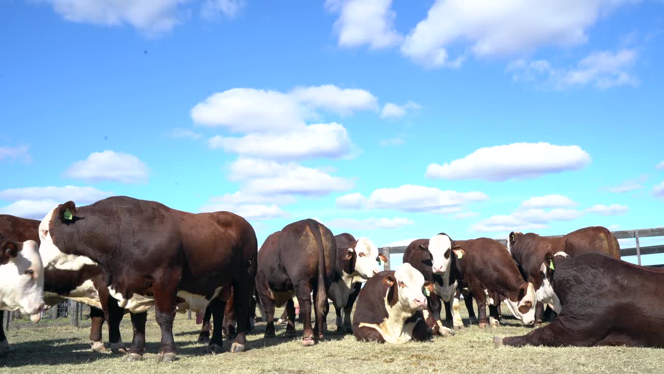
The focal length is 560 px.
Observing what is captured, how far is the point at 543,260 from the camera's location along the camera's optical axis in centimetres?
1203

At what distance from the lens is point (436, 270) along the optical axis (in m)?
11.6

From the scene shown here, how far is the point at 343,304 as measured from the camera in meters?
12.7

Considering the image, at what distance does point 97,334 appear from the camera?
9.70 meters

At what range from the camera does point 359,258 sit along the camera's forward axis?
1255 centimetres

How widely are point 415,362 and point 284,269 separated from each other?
4098mm

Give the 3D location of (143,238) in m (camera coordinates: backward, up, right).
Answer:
(-7.98, -0.73, -2.67)

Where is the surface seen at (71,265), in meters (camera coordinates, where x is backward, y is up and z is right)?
(-8.23, -1.14, -3.82)

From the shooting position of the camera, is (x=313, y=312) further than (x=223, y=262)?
Yes

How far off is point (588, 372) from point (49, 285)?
7.63m

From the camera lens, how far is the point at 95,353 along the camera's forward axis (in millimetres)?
9453

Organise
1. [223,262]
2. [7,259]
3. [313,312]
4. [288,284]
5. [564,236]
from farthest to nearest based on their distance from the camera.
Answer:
[313,312] > [564,236] > [288,284] > [223,262] > [7,259]

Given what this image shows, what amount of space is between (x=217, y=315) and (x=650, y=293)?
6.75 metres

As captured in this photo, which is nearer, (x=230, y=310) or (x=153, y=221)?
(x=153, y=221)

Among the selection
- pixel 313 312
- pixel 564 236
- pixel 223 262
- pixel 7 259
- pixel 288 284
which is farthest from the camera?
pixel 313 312

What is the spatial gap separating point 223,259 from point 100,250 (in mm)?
1874

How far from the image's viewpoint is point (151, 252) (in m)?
7.94

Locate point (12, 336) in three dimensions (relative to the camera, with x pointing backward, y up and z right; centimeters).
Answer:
(-1300, -345, -741)

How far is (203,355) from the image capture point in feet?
29.3

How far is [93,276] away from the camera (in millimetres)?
8789

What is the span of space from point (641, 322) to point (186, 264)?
6476mm

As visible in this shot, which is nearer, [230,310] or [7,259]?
[7,259]

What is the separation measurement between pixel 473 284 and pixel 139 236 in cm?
770
